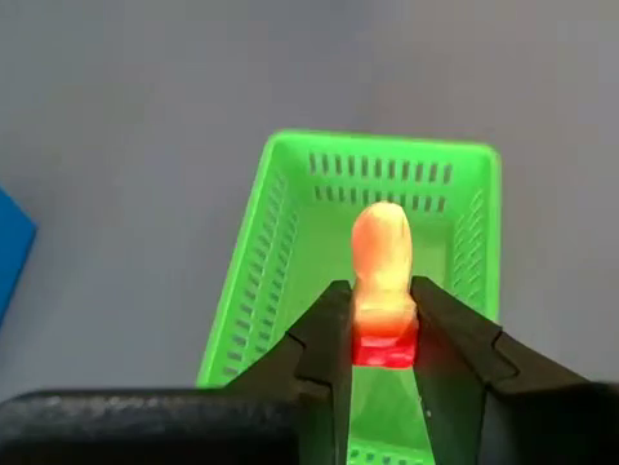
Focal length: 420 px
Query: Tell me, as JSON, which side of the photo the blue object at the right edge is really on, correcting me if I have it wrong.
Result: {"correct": false, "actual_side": "left", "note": "The blue object is at the left edge, not the right."}
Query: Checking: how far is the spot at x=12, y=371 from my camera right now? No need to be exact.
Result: It's about 25 centimeters away.
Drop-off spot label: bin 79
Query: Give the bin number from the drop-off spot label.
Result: Bin 79
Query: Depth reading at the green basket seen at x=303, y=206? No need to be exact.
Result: I'd say 24 centimeters.
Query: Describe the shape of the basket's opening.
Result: Roughly rectangular with rounded corners
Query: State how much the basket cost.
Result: The photo can't show what the basket cost, so I can't tell.
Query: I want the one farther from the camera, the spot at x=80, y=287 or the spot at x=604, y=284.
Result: It's the spot at x=80, y=287.
